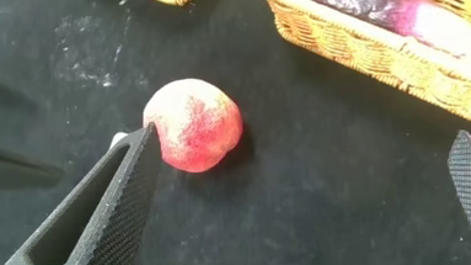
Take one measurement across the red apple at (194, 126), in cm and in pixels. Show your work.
Actual size ≈ 6.8 cm
Edges: (159, 89), (223, 157)
Size in the image = √((223 − 159)² + (157 − 89)²) = 93 px
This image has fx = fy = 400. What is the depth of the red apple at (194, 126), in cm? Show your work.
Distance from the camera = focal length × actual size / size in the image = 400 × 6.8 / 93 = 29.2 cm
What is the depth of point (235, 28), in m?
0.36
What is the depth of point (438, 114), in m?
0.28
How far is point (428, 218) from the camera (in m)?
0.27
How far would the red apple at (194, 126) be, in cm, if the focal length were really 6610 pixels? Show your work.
Distance from the camera = focal length × actual size / size in the image = 6610 × 6.8 / 93 = 483.3 cm
